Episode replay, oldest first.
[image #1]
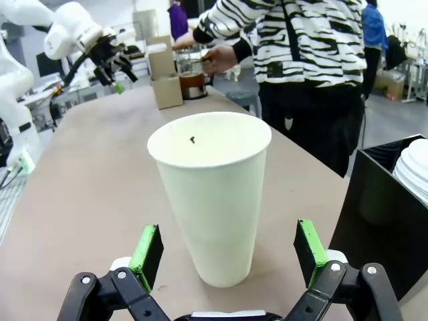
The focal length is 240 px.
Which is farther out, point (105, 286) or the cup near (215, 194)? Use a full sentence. Depth comparison of point (105, 286) and the cup near (215, 194): the farther is the cup near (215, 194).
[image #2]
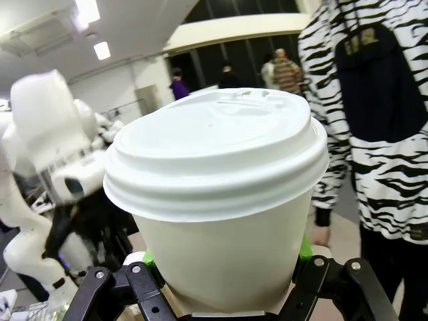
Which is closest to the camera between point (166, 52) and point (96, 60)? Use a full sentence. Of the two, point (166, 52) and point (96, 60), the one nearest the camera is point (96, 60).
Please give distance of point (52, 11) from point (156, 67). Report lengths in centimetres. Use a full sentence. Measured in 3D, the distance from point (52, 11) to point (156, 67) is 411.3cm.
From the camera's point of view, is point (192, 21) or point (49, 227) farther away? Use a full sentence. Of point (49, 227) and point (192, 21), the one farther from the camera is point (192, 21).
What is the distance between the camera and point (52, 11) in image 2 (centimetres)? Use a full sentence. The z-distance from the camera to point (52, 11) in image 2 is 160.1cm.
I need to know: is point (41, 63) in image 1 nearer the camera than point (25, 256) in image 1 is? no
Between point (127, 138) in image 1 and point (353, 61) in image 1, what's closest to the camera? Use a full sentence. Between point (127, 138) in image 1 and point (353, 61) in image 1, the lens is nearest to point (353, 61) in image 1.
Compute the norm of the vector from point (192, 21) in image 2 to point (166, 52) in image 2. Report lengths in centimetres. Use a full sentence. In the real scene, point (192, 21) in image 2 and point (166, 52) in image 2 are separated by 106.6cm, point to point.
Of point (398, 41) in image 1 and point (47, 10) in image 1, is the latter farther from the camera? no
